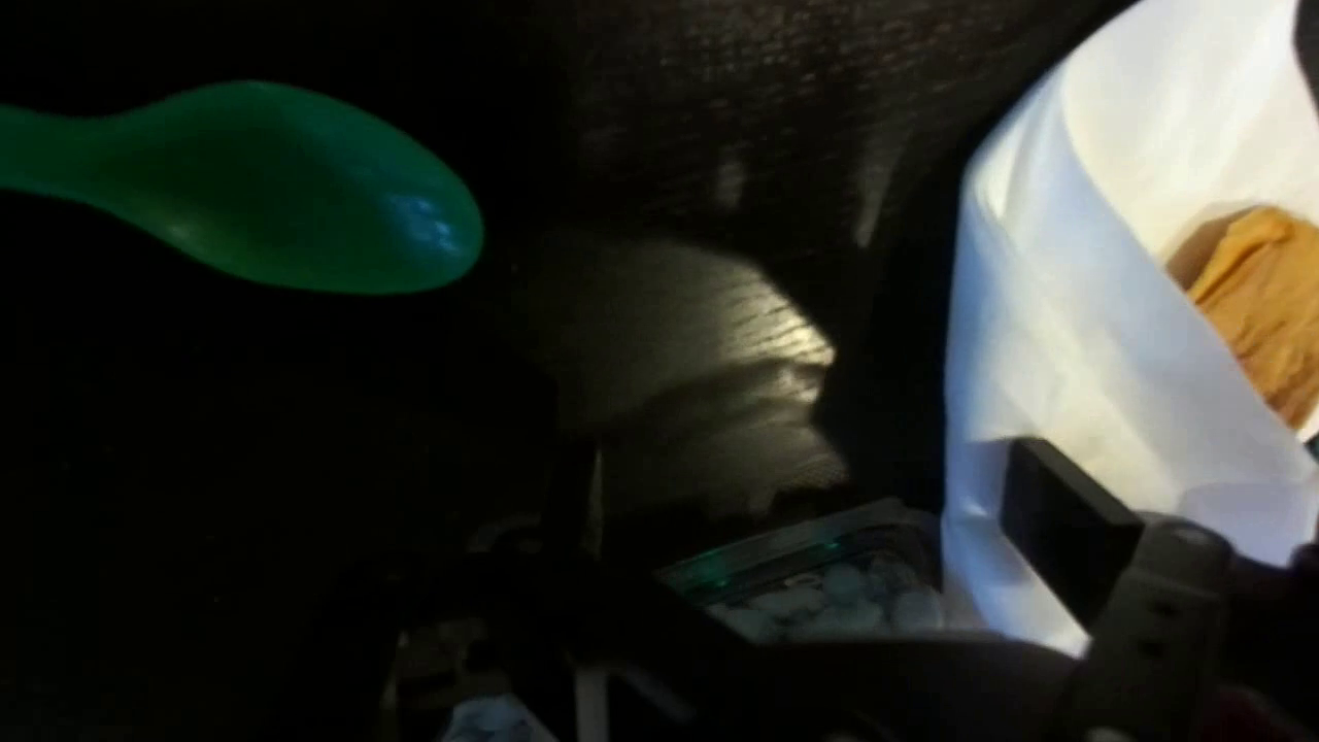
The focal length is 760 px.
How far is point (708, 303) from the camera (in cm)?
16.1
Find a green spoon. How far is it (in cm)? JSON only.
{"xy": [249, 168], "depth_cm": 11.2}
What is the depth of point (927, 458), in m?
0.203
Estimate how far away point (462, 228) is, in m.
0.121
